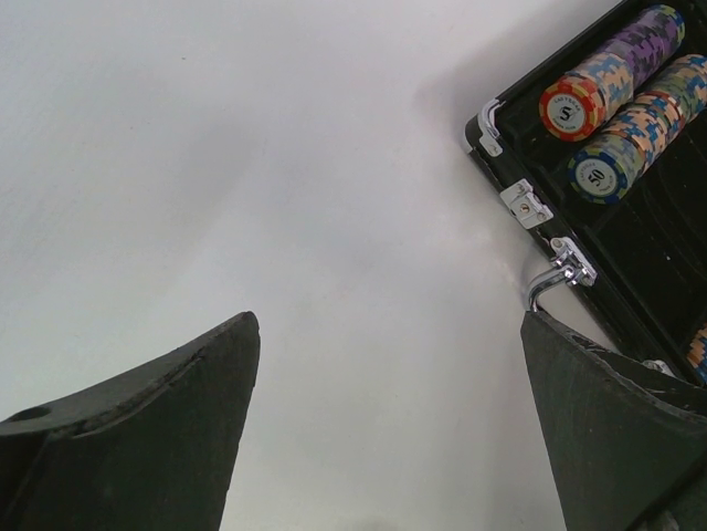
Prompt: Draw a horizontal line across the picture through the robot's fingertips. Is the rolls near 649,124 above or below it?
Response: above

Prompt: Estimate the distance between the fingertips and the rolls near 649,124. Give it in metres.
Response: 0.246 m

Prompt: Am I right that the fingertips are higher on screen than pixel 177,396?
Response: yes

